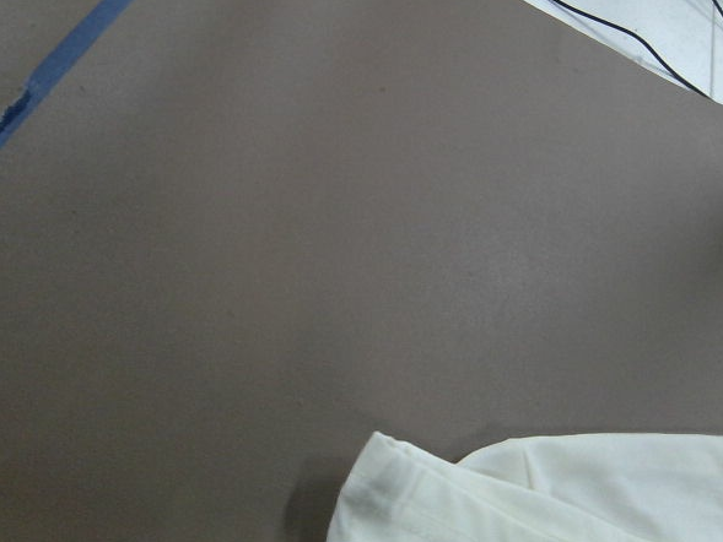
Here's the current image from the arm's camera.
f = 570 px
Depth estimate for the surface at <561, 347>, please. 24.3 cm.
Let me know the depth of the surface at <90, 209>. 20.3 cm.
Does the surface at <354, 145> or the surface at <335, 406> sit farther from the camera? The surface at <354, 145>.
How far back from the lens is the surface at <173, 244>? 20.8 cm.
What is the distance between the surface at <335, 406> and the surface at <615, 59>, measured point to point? 27.3 cm.
